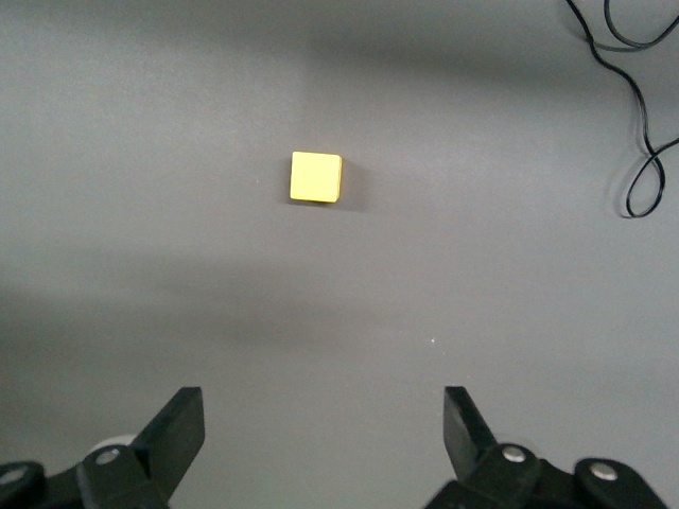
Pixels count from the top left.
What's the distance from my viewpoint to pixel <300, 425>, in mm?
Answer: Approximately 547 millimeters.
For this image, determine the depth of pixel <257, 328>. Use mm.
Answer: Somewhere near 523 millimeters.
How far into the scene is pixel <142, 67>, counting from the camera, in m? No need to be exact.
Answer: Maybe 0.47 meters.
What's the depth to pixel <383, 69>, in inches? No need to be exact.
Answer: That's 18 inches.
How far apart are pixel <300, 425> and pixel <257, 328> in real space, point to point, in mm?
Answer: Close to 147 millimeters.
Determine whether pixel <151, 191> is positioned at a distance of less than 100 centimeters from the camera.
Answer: yes
